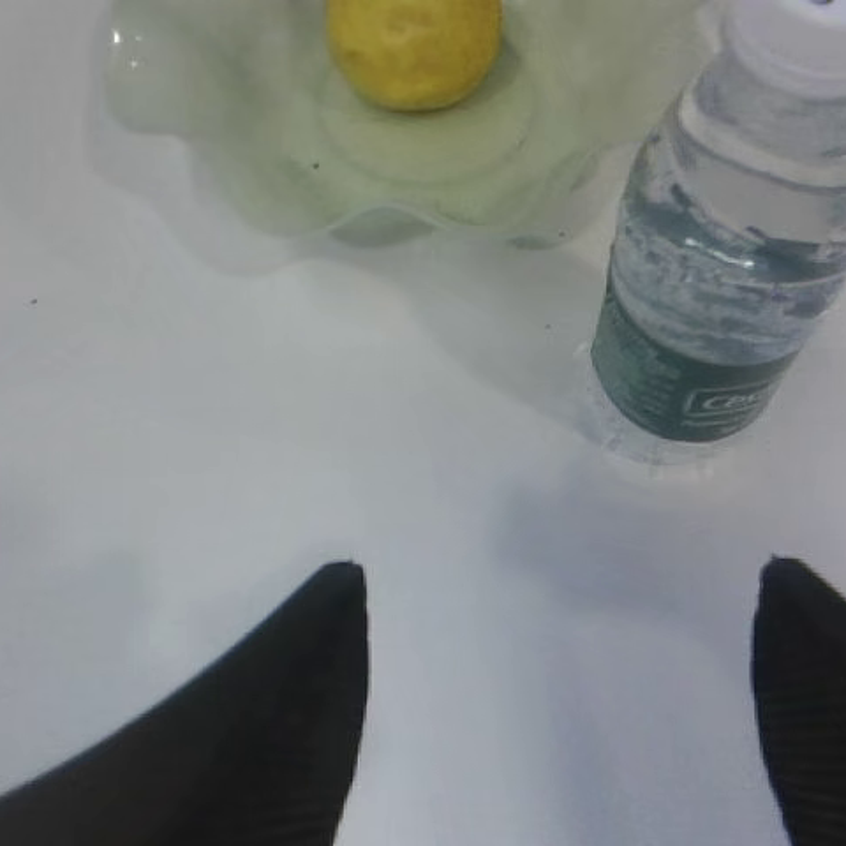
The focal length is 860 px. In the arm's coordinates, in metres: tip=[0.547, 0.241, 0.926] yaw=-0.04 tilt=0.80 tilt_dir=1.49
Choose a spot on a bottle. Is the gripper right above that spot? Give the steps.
Bottle: pixel (746, 210)
Spot straight below the gripper: (527, 718)
Error right in the image ~ 0.041 m
Error up in the image ~ 0.095 m
Image right, in the arm's axes = (cos(yaw), sin(yaw)) = (cos(-0.04), sin(-0.04)) = (0.999, -0.040)
Image up, in the arm's axes = (-sin(yaw), cos(yaw)) = (0.040, 0.999)
Move = error right * image right + error up * image up = 0.041 * (0.999, -0.040) + 0.095 * (0.040, 0.999) = (0.045, 0.093) m
New position = tip + move = (0.547, 0.241) + (0.045, 0.093) = (0.592, 0.334) m
Distance to move = sqrt(0.045**2 + 0.093**2) = 0.103 m
Lined up (within 0.02 m)? 0.103 >= 0.02, so no
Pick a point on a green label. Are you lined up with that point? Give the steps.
Green label: pixel (682, 397)
Spot straight below the gripper: (527, 718)
Error right in the image ~ 0.041 m
Error up in the image ~ 0.083 m
Image right, in the arm's axes = (cos(yaw), sin(yaw)) = (cos(-0.04), sin(-0.04)) = (0.999, -0.040)
Image up, in the arm's axes = (-sin(yaw), cos(yaw)) = (0.040, 0.999)
Move = error right * image right + error up * image up = 0.041 * (0.999, -0.040) + 0.083 * (0.040, 0.999) = (0.044, 0.081) m
New position = tip + move = (0.547, 0.241) + (0.044, 0.081) = (0.591, 0.322) m
Distance to move = sqrt(0.044**2 + 0.081**2) = 0.092 m
Lined up (within 0.02 m)? 0.092 >= 0.02, so no
